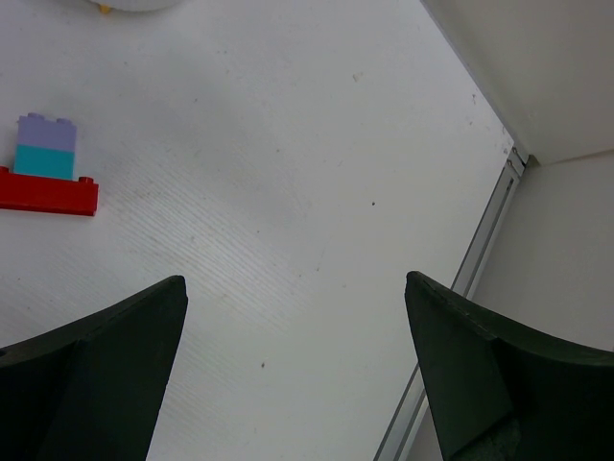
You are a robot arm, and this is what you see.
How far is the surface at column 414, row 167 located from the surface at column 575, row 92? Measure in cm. 27.6 centimeters
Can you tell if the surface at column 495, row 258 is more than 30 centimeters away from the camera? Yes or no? yes
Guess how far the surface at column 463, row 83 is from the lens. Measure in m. 0.544 meters
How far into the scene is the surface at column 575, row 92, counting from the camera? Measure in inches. 20.9 inches
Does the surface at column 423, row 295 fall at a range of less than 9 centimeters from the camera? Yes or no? no
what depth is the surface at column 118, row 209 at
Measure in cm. 29.4 centimeters
